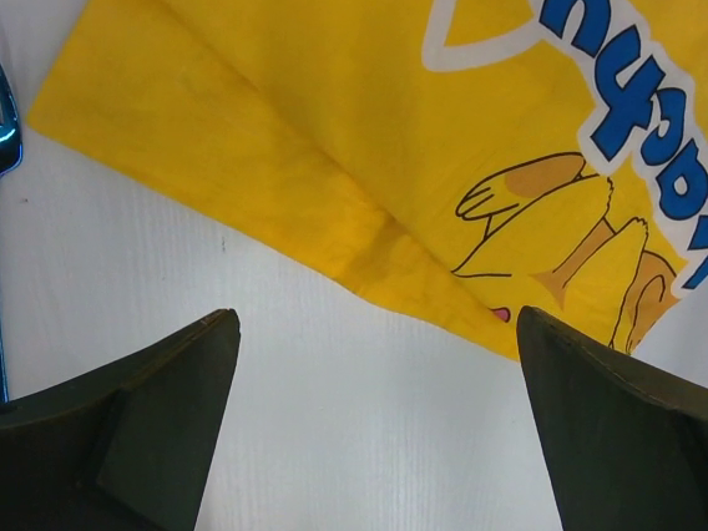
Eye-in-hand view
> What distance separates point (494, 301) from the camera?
The camera is 29.3 centimeters from point (494, 301).
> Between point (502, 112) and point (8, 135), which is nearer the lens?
Point (8, 135) is closer to the camera.
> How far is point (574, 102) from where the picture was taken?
Somewhere near 26.5 centimeters.
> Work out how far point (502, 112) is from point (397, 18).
7.6 centimeters
